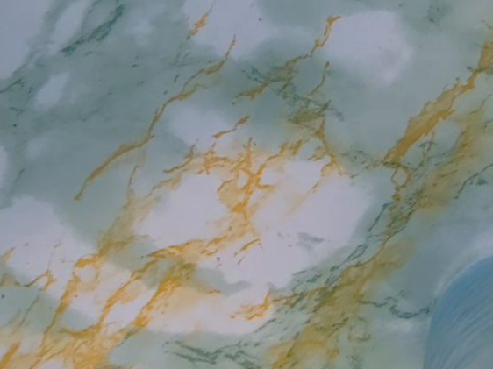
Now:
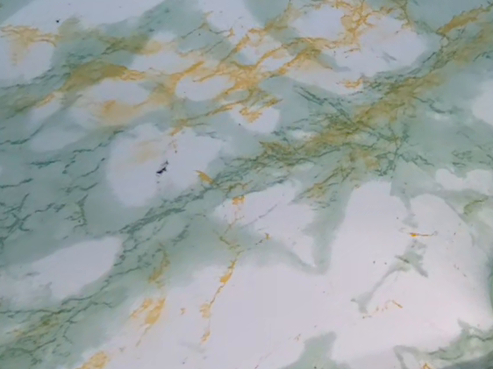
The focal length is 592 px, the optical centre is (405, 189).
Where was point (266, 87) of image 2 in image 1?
[122, 358]
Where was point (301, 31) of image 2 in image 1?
[158, 239]
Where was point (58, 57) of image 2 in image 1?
out of view
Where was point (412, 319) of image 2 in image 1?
out of view
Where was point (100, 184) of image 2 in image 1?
out of view
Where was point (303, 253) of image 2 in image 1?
out of view
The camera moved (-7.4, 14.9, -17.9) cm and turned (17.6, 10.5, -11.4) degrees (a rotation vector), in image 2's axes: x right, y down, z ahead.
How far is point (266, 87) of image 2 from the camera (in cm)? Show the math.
In image 1: (122, 358)
Lens distortion: small, but non-square pixels can throw off triangulation
Depth ~ 34.9 cm
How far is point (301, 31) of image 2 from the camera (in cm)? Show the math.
In image 1: (158, 239)
Lens distortion: small, but non-square pixels can throw off triangulation
Depth ~ 36.6 cm
